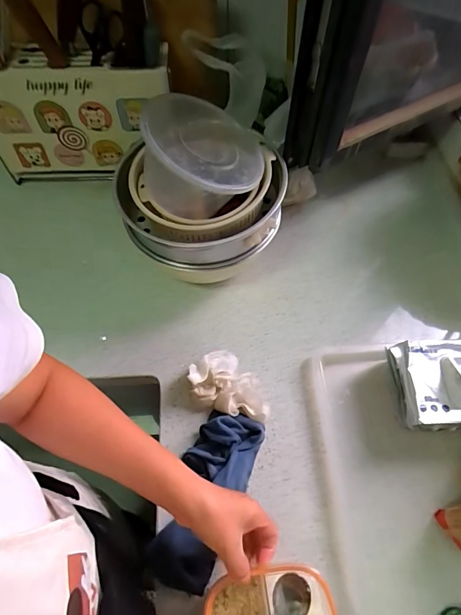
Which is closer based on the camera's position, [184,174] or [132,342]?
[184,174]

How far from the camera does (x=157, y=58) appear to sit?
559 millimetres

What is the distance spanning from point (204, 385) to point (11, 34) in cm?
62.5

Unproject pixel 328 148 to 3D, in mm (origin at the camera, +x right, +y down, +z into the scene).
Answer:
(157, -255, 581)

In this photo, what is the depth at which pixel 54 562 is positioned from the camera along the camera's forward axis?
24.7 centimetres

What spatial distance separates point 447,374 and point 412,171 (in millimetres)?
517

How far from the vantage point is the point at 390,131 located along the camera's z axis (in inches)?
25.03

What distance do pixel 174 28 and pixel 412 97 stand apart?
439mm

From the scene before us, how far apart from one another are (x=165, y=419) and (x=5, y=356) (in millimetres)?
333

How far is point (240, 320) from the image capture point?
63.7cm

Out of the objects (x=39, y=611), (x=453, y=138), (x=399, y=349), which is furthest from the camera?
(x=453, y=138)

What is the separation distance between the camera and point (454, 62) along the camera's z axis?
0.62 metres

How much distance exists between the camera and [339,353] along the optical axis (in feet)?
1.97

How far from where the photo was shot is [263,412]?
52.2 centimetres

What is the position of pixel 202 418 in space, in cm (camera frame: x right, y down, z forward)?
(-4.3, 16.6, 55.7)

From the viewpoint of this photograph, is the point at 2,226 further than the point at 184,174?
Yes

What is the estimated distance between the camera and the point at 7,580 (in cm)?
21.0

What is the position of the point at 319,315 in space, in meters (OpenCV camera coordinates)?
(0.156, 0.014, 0.646)

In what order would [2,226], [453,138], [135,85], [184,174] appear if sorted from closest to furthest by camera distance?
[184,174] < [135,85] < [453,138] < [2,226]

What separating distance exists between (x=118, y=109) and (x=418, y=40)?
1.883 feet

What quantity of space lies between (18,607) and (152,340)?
43.0 centimetres

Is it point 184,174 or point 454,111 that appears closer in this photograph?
point 184,174

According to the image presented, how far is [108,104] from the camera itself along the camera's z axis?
0.63 m
